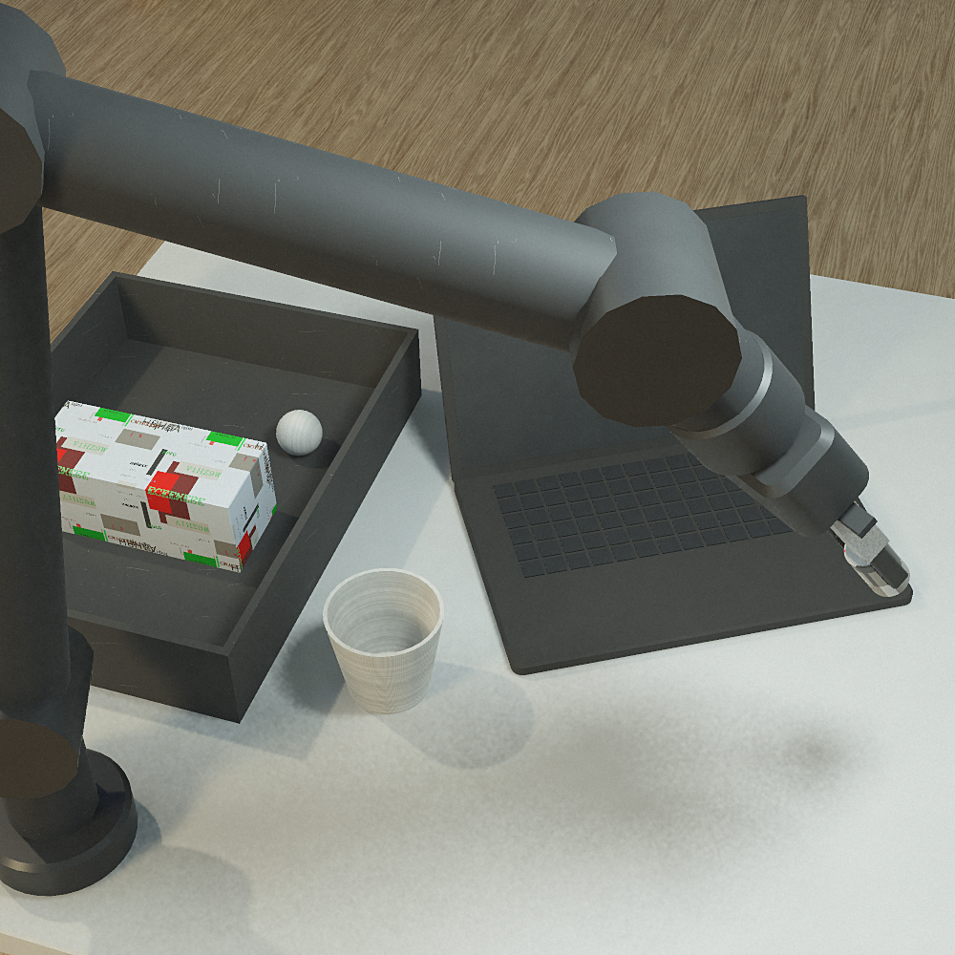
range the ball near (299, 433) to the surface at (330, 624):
0.26 meters
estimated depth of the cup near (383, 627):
1.25 meters
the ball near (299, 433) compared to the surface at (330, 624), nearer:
The surface at (330, 624)
